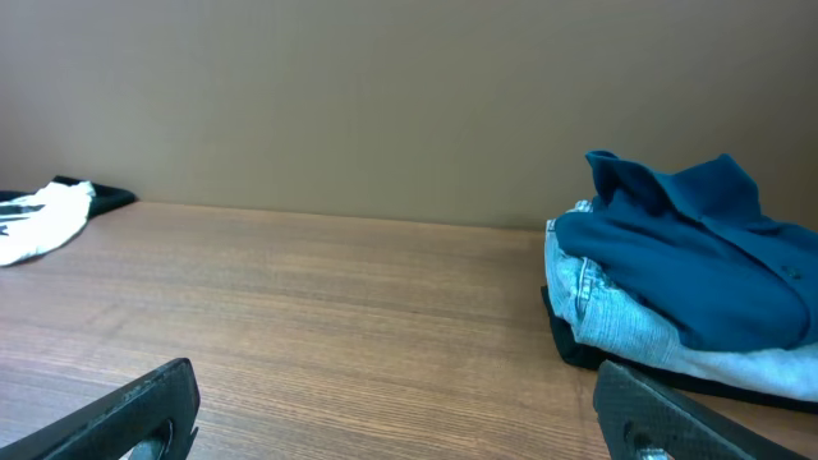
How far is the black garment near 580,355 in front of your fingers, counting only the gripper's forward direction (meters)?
0.205
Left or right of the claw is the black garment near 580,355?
right
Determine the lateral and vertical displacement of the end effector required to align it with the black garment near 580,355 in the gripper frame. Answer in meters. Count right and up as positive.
0.149, -0.174
